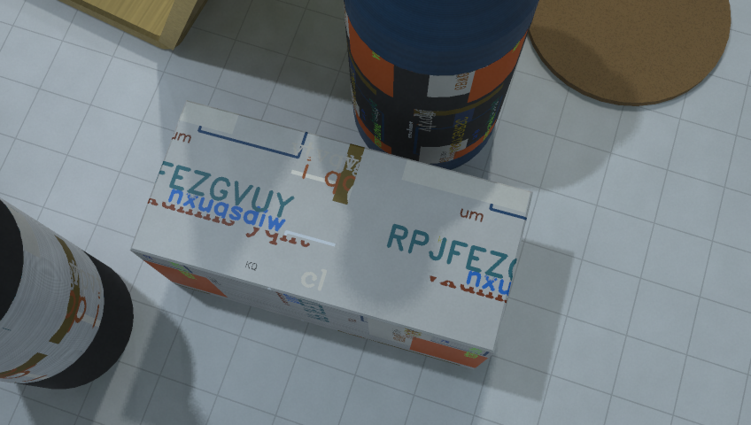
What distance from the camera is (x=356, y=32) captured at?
281mm

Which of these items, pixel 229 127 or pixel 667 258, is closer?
pixel 229 127

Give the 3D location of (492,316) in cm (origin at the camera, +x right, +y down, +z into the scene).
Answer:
(4.2, 3.7, 29.0)

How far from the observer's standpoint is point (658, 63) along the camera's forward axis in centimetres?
38.9

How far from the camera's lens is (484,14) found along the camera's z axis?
253 millimetres

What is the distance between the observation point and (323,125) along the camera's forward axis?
1.266 feet

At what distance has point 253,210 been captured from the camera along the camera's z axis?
30.2cm

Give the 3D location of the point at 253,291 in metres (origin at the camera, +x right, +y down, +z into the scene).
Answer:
(-0.047, 0.031, 0.312)

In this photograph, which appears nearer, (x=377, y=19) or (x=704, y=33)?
(x=377, y=19)

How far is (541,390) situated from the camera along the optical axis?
351mm

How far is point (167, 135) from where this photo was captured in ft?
1.264

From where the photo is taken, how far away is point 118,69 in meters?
0.395

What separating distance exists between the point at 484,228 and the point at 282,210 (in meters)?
0.076

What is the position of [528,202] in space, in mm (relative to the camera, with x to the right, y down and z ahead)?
(57, -4, 302)

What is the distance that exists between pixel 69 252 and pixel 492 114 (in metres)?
0.177

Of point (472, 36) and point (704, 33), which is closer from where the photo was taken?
point (472, 36)

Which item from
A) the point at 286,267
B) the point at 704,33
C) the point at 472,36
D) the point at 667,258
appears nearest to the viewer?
the point at 472,36

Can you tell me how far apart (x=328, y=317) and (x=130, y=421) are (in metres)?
0.103

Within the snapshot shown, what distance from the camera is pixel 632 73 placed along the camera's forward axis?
15.24 inches

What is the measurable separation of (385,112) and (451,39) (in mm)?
70

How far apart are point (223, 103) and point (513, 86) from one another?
5.52 inches

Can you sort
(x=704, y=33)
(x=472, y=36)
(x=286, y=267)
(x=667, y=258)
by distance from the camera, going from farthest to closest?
(x=704, y=33) > (x=667, y=258) > (x=286, y=267) > (x=472, y=36)

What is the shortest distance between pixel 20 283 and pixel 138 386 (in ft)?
0.384
